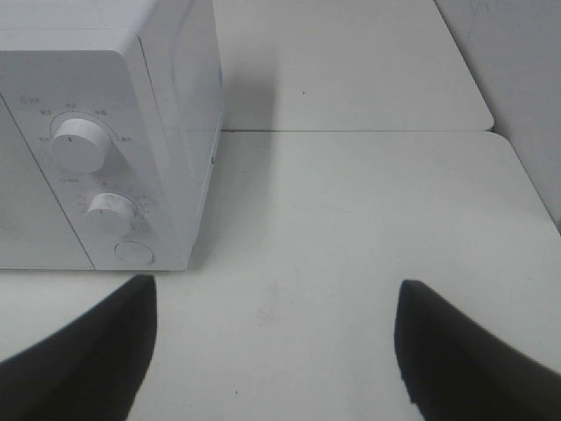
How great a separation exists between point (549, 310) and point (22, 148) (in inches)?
18.65

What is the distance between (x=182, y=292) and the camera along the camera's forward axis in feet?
1.438

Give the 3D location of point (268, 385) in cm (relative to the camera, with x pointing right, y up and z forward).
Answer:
(-1.0, -16.0, 37.0)

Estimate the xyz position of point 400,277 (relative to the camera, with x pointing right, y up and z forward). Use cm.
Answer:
(12.0, -8.3, 44.3)

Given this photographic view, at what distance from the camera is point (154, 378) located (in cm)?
37.8

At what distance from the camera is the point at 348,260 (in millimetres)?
459

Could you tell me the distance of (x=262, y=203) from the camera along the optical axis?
520 millimetres

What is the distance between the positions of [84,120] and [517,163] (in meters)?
0.503

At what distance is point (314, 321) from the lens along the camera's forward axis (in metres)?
0.411

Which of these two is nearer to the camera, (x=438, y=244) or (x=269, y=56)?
(x=438, y=244)

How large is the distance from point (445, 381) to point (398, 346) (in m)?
0.026

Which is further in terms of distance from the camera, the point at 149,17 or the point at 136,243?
the point at 136,243

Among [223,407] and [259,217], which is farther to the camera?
[259,217]

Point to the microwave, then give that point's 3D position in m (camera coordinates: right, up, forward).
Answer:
(175, 80), at (-0.092, 0.101, 0.387)

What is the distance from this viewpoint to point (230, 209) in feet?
1.689

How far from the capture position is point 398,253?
464mm

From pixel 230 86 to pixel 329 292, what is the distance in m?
0.397

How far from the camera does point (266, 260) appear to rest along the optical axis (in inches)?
18.22
